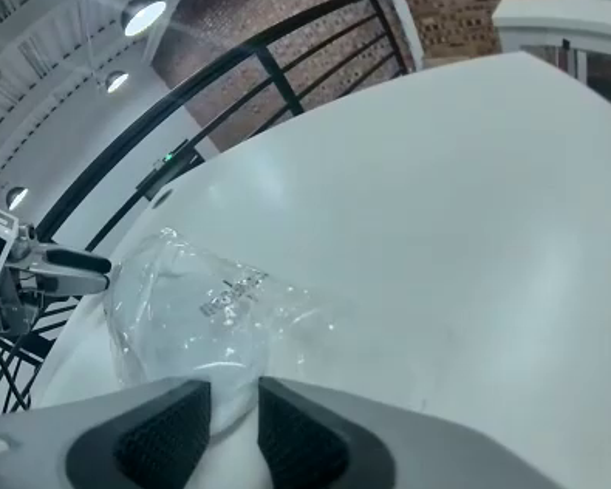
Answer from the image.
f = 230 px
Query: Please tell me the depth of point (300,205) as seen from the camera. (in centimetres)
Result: Roughly 21.8 centimeters.
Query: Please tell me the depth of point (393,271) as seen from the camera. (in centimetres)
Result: Roughly 13.7 centimeters.
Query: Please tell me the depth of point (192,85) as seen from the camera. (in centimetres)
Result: Roughly 84.0 centimeters.
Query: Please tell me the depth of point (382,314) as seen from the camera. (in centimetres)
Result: Roughly 12.3 centimeters.
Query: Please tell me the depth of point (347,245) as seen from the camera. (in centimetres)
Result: Roughly 16.4 centimeters.
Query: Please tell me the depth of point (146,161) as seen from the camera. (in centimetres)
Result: Roughly 436.6 centimeters.
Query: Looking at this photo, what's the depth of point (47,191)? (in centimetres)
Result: Roughly 290.8 centimeters.
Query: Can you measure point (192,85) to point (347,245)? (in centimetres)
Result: Roughly 109.4 centimeters.
